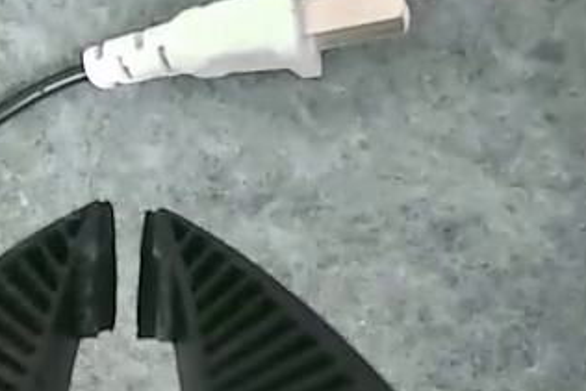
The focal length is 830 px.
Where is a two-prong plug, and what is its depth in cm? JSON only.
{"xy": [223, 39], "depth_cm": 13.2}
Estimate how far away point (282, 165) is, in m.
0.153
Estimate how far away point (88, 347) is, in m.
0.162
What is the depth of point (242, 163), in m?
0.153
